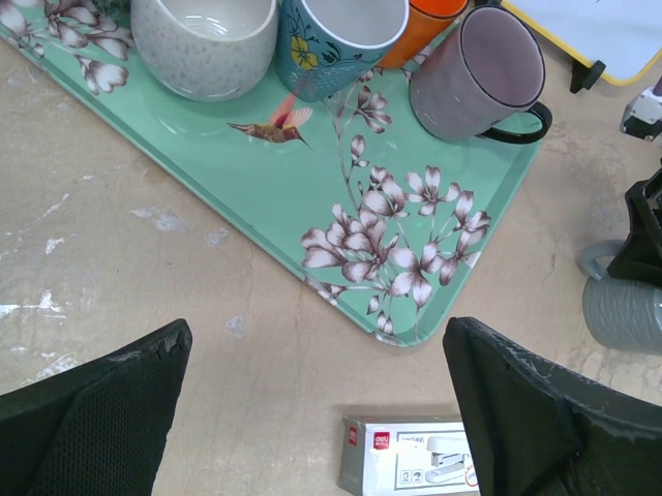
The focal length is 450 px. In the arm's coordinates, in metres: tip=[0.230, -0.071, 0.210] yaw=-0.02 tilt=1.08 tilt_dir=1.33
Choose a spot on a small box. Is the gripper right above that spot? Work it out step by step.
Small box: pixel (405, 459)
Spot straight below the gripper: (233, 334)
Offset right in the image ≈ 0.127 m
Offset up in the image ≈ -0.090 m
Image right, in the arm's axes = (cos(yaw), sin(yaw)) = (cos(-0.02), sin(-0.02)) = (1.000, -0.020)
Image up, in the arm's axes = (-sin(yaw), cos(yaw)) = (0.020, 1.000)
Move = offset right × image right + offset up × image up = 0.127 × (1.000, -0.020) + (-0.090) × (0.020, 1.000) = (0.125, -0.093) m
Target = tip + move = (0.230, -0.071) + (0.125, -0.093) = (0.355, -0.164) m
Distance to move = √(0.125² + (-0.093)²) = 0.156 m
Lined up (within 0.02 m)? 0.156 ≥ 0.02, so no
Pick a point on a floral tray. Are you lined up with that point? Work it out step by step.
Floral tray: pixel (369, 202)
Spot straight below the gripper: (233, 334)
Offset right in the image ≈ 0.109 m
Offset up in the image ≈ 0.115 m
Image right, in the arm's axes = (cos(yaw), sin(yaw)) = (cos(-0.02), sin(-0.02)) = (1.000, -0.020)
Image up, in the arm's axes = (-sin(yaw), cos(yaw)) = (0.020, 1.000)
Move = offset right × image right + offset up × image up = 0.109 × (1.000, -0.020) + 0.115 × (0.020, 1.000) = (0.111, 0.113) m
Target = tip + move = (0.230, -0.071) + (0.111, 0.113) = (0.341, 0.042) m
Distance to move = √(0.111² + 0.113²) = 0.158 m
Lined up (within 0.02 m)? 0.158 ≥ 0.02, so no
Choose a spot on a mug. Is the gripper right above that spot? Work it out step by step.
Mug: pixel (463, 102)
Spot straight below the gripper: (233, 334)
Offset right in the image ≈ 0.163 m
Offset up in the image ≈ 0.188 m
Image right, in the arm's axes = (cos(yaw), sin(yaw)) = (cos(-0.02), sin(-0.02)) = (1.000, -0.020)
Image up, in the arm's axes = (-sin(yaw), cos(yaw)) = (0.020, 1.000)
Move = offset right × image right + offset up × image up = 0.163 × (1.000, -0.020) + 0.188 × (0.020, 1.000) = (0.167, 0.185) m
Target = tip + move = (0.230, -0.071) + (0.167, 0.185) = (0.397, 0.114) m
Distance to move = √(0.167² + 0.185²) = 0.249 m
Lined up (within 0.02 m)? 0.249 ≥ 0.02, so no
